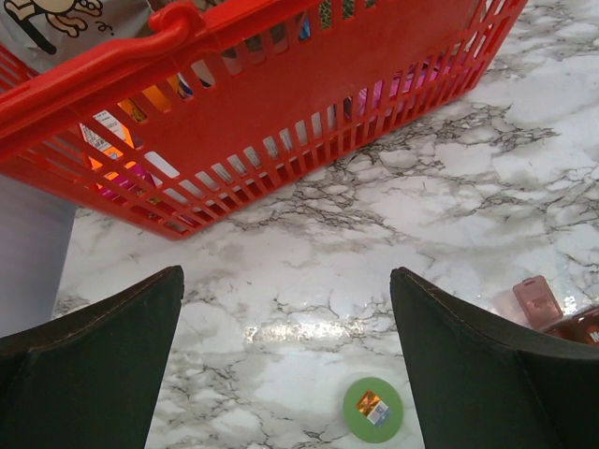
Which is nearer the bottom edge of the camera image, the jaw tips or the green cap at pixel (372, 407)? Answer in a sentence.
The green cap at pixel (372, 407) is closer to the bottom edge than the jaw tips.
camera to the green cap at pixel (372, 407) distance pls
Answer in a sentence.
The green cap at pixel (372, 407) is at a depth of 29.9 cm.
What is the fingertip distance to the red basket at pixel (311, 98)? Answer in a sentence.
The separation between the fingertips and the red basket at pixel (311, 98) measures 17.8 cm.
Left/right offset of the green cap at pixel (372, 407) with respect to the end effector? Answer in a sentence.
Relative to the jaws, the side-to-side position of the green cap at pixel (372, 407) is 6.5 cm right.
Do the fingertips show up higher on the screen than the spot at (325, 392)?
Yes.
